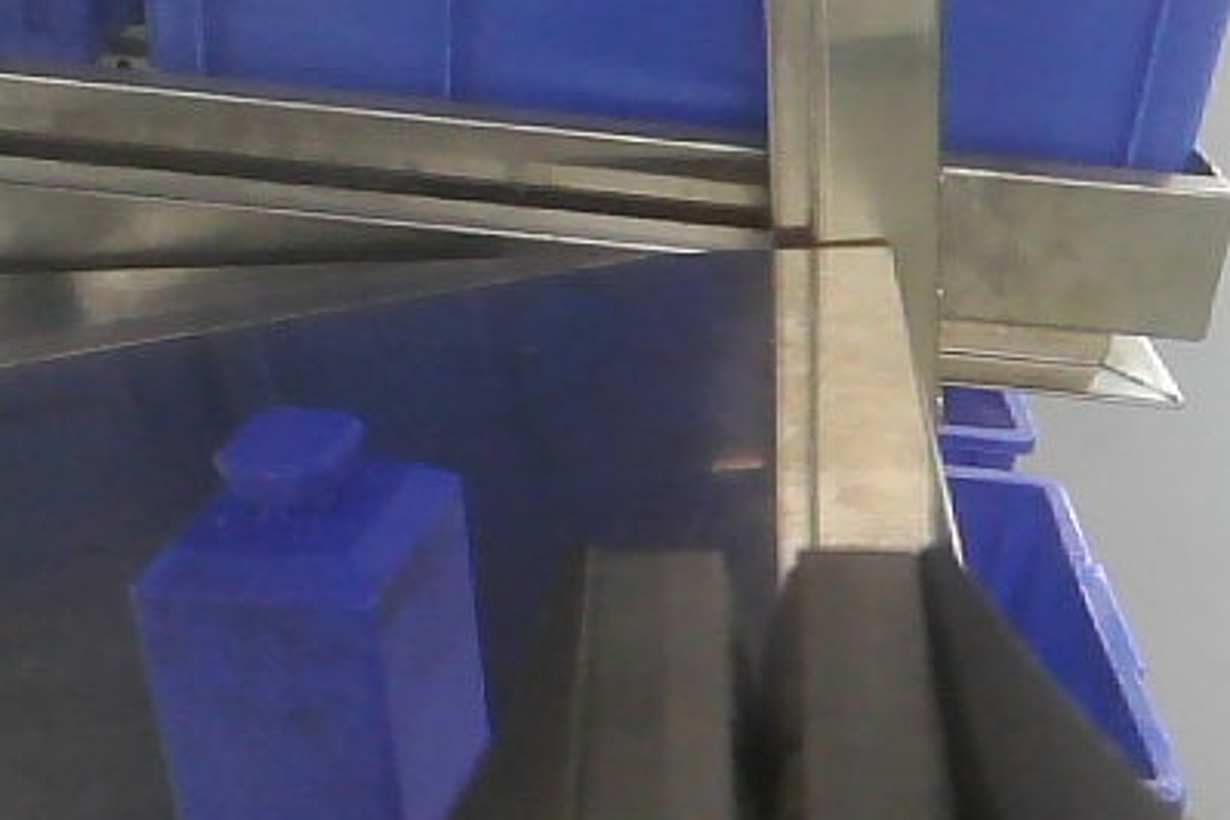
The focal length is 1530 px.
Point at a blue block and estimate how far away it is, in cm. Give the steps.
Location: (306, 621)
Edges: (149, 680), (477, 641)
Apparent size = √((477 − 149)² + (680 − 641)²) = 330 px
True size ≈ 5.2 cm
Depth = focal length × true size ÷ apparent size = 1530 × 5.2 ÷ 330 = 24.1 cm
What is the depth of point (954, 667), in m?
0.10
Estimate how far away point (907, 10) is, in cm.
56.8
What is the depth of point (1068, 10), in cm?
62.3
